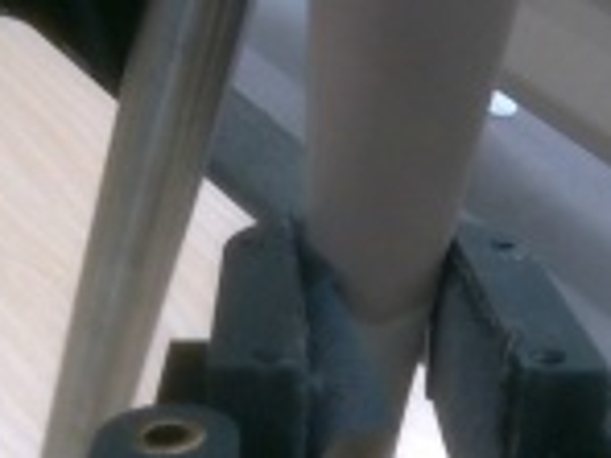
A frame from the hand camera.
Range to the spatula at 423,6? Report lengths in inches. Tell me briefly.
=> In this image, the depth of the spatula at 423,6 is roughly 3.0 in.
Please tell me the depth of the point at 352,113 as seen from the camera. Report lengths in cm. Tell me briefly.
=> The point at 352,113 has a depth from the camera of 8.3 cm.
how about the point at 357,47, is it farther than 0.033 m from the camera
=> Yes
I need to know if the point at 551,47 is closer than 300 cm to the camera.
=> Yes
